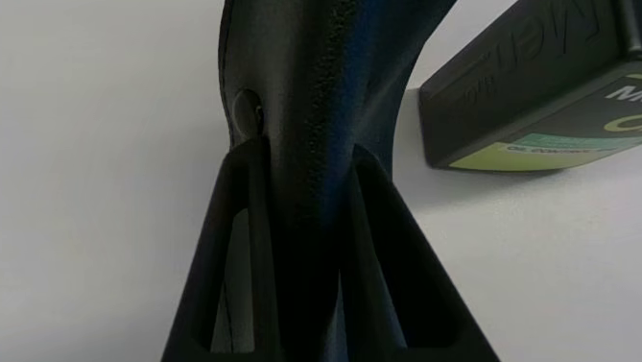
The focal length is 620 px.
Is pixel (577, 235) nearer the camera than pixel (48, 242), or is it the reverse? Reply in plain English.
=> Comparing pixel (577, 235) and pixel (48, 242), the smaller distance from the camera belongs to pixel (48, 242).
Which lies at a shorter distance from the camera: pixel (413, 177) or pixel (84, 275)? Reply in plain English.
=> Comparing how far pixel (413, 177) and pixel (84, 275) are from the camera, the nearer is pixel (84, 275).
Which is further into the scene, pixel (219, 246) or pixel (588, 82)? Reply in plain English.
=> Between pixel (219, 246) and pixel (588, 82), the one lying at greater depth is pixel (588, 82).
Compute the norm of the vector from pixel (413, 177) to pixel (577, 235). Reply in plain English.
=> The direct distance between pixel (413, 177) and pixel (577, 235) works out to 69 mm.
